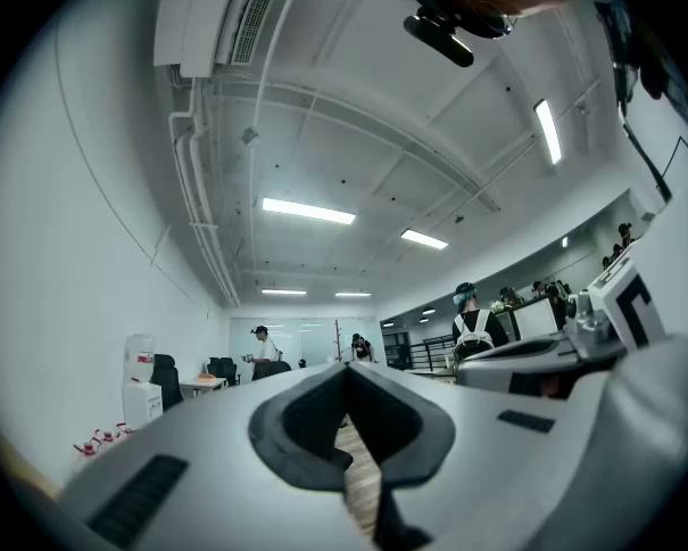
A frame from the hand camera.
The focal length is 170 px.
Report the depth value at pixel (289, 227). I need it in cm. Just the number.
342.3

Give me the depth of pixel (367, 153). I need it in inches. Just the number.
84.2

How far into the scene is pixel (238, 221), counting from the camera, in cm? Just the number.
303.9

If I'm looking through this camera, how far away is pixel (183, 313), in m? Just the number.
2.110

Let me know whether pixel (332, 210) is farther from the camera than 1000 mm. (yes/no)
yes

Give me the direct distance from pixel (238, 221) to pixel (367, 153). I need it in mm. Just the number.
2659

